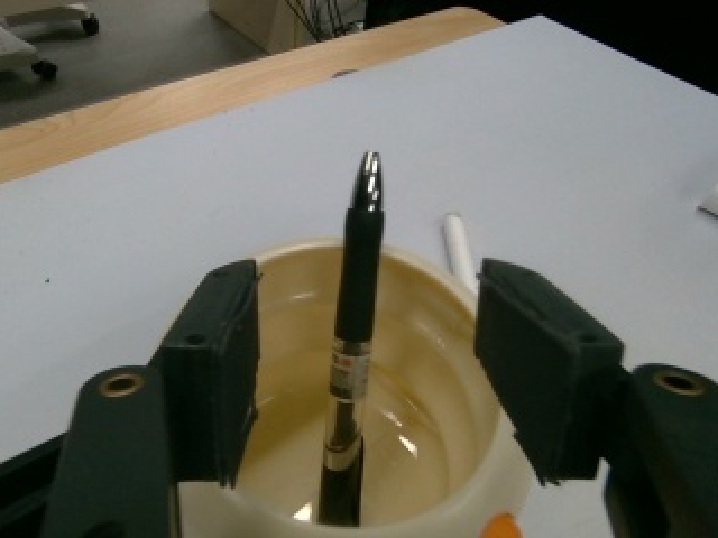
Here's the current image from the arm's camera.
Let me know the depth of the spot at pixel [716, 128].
About 43.1 cm.
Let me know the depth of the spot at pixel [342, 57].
About 48.3 cm.
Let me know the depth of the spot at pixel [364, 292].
About 13.3 cm.
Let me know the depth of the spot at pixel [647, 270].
About 30.5 cm.
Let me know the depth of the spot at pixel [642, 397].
About 6.6 cm.
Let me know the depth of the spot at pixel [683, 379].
About 6.9 cm.
